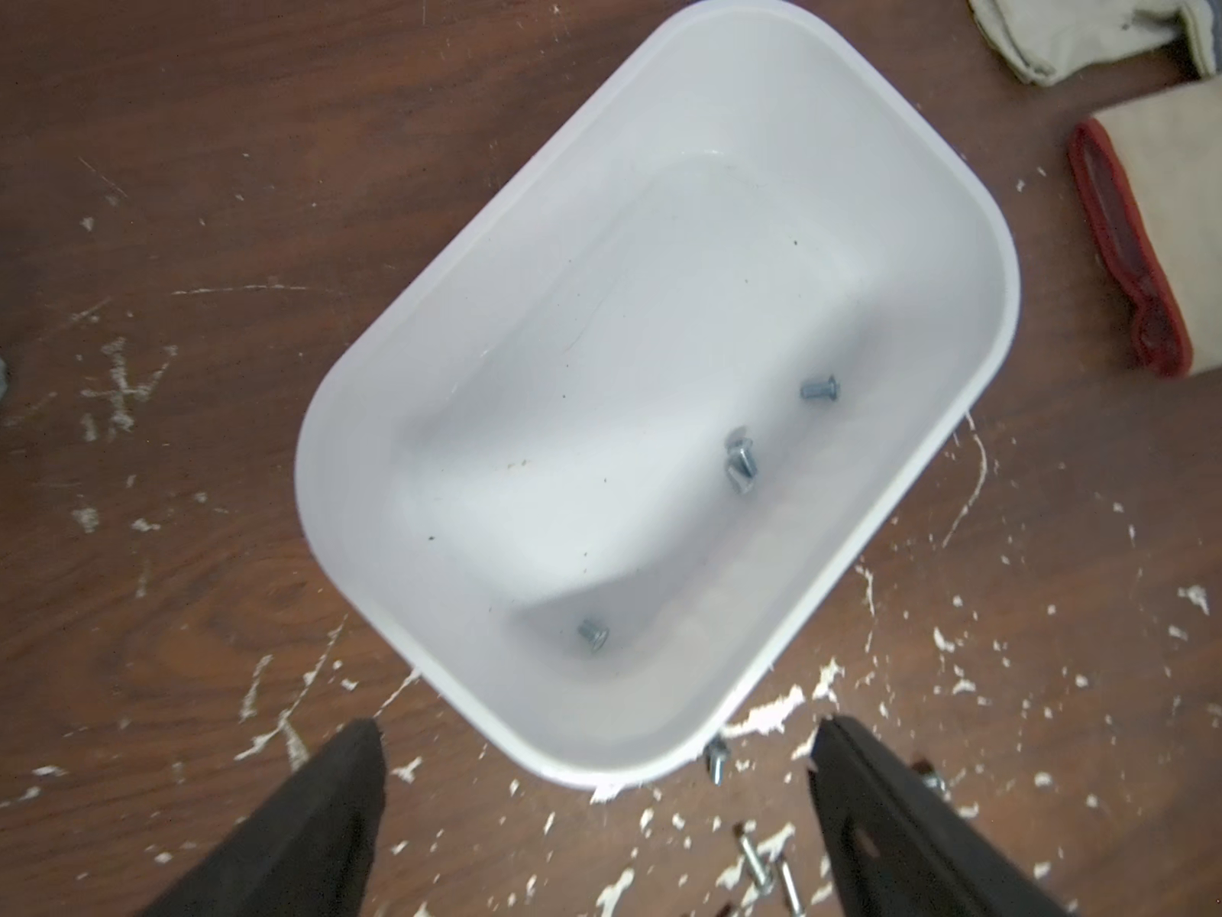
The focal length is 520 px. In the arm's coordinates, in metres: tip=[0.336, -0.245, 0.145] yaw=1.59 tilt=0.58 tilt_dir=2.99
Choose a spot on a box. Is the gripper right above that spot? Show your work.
Box: at (963, 261)
Going straight down, the gripper lands at: (562, 608)
Offset right in the picture ≈ 0.148 m
Offset up in the picture ≈ 0.126 m
Picture right, in the arm's axes = (cos(yaw), sin(yaw)) = (cos(1.59), sin(1.59)) = (-0.019, 1.000)
Picture up, in the arm's axes = (-sin(yaw), cos(yaw)) = (-1.000, -0.019)
Move = offset right × picture right + offset up × picture up = 0.148 × (-0.019, 1.000) + 0.126 × (-1.000, -0.019) = (-0.129, 0.146) m
New position = tip + move = (0.336, -0.245) + (-0.129, 0.146) = (0.207, -0.099) m
Distance to move = √((-0.129)² + 0.146²) = 0.195 m
Lined up (within 0.02 m)? 0.195 ≥ 0.02, so no
